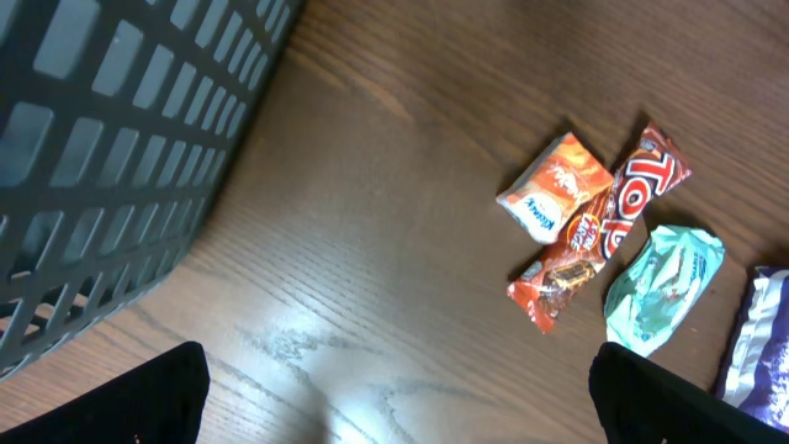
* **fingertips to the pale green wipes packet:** 291 mm.
